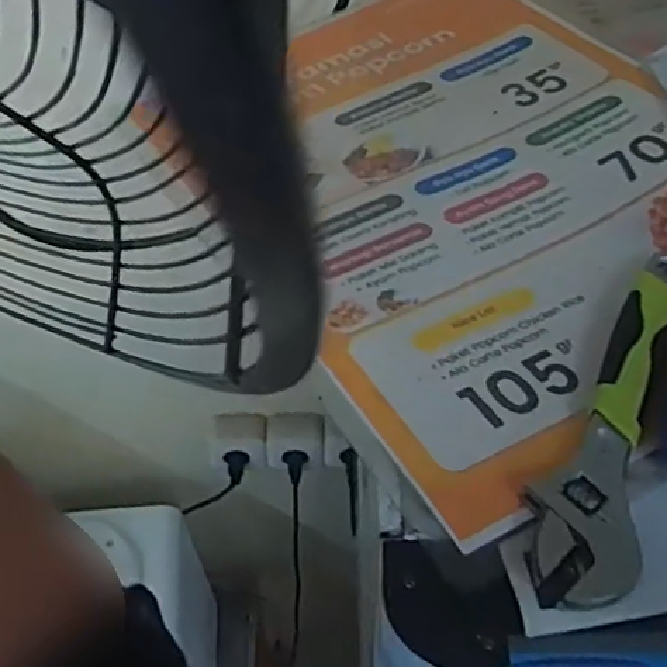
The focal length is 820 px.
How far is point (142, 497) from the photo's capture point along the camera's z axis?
1.196 meters

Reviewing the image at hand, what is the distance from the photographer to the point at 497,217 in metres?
0.472

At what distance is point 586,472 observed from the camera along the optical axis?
348mm

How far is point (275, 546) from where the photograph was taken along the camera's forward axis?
1.372 m

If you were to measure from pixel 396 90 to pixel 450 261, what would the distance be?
0.569 ft

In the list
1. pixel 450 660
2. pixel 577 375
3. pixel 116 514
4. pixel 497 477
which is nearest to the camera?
pixel 450 660

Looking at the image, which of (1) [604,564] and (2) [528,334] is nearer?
(1) [604,564]

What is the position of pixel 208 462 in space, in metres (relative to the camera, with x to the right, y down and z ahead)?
(-0.176, 0.182, 1.163)

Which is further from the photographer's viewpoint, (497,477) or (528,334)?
(528,334)

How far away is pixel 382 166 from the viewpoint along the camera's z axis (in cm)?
50.3

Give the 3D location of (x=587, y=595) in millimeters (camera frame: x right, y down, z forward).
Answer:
(96, 99, 311)

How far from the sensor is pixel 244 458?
3.819 feet

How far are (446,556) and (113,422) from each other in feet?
2.951

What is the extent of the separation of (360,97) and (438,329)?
22.0 centimetres

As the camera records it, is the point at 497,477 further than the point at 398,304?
No

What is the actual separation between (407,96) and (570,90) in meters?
0.108

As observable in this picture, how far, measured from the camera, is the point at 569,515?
1.073 feet

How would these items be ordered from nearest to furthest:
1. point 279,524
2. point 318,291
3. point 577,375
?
1. point 577,375
2. point 318,291
3. point 279,524

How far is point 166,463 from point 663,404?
0.916m

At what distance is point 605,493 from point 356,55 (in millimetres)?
387

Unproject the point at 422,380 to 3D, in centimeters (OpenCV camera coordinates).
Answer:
(4.3, 2.2, 39.2)

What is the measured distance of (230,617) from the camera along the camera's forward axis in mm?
1406

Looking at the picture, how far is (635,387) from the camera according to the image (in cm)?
37.6
